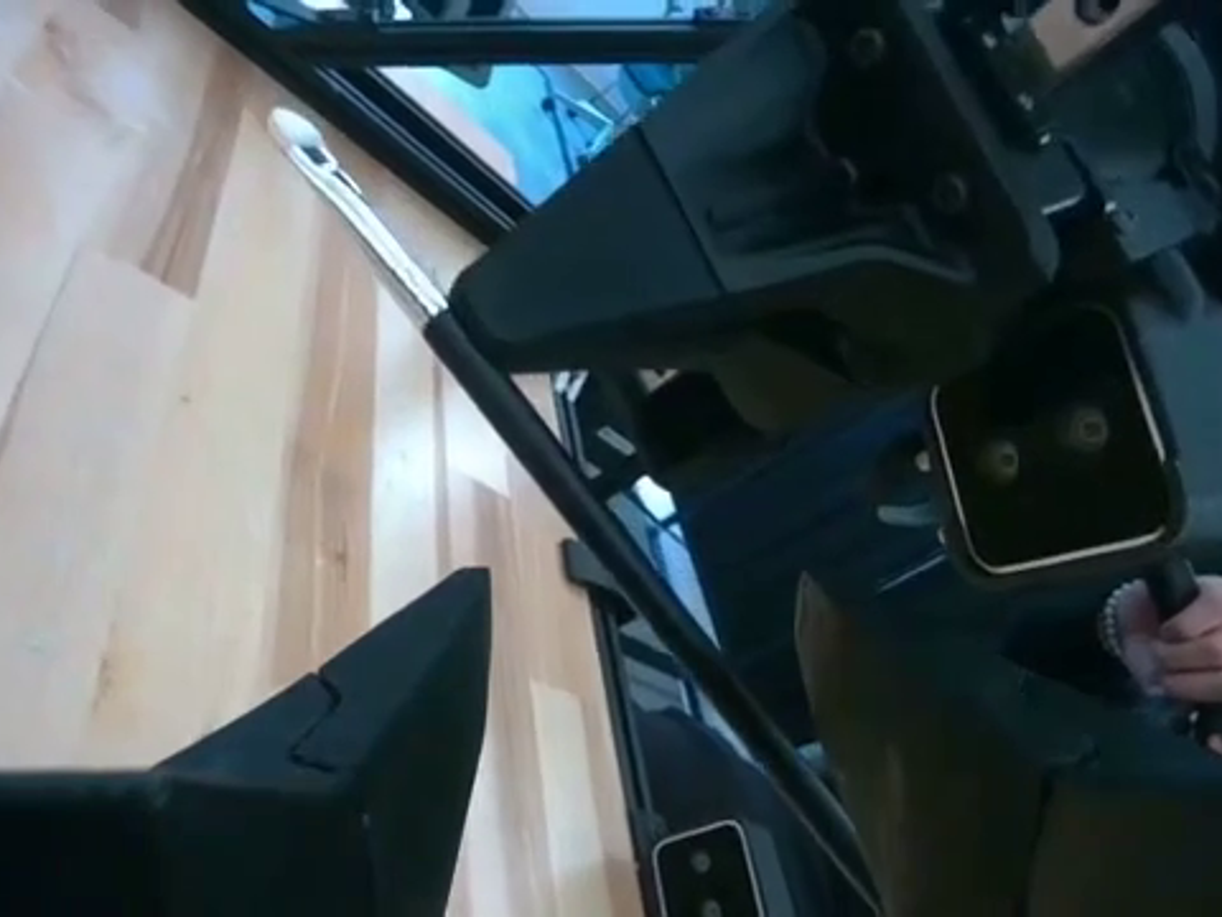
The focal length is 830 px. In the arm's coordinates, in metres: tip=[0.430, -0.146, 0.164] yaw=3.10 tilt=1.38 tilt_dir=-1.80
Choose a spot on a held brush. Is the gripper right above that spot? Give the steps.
Held brush: pixel (492, 383)
Spot straight below the gripper: below the image
Error right in the image ≈ -0.032 m
Error up in the image ≈ 0.018 m
Image right, in the arm's axes = (cos(yaw), sin(yaw)) = (cos(3.10), sin(3.10)) = (-0.999, 0.042)
Image up, in the arm's axes = (-sin(yaw), cos(yaw)) = (-0.042, -0.999)
Move = error right · image right + error up · image up = -0.032 · (-0.999, 0.042) + 0.018 · (-0.042, -0.999) = (0.031, -0.019) m
Target = tip + move = (0.430, -0.146) + (0.031, -0.019) = (0.461, -0.165) m
Length of the move = √(0.031² + (-0.019)²) = 0.036 m
Lined up (within 0.02 m)? 0.036 ≥ 0.02, so no
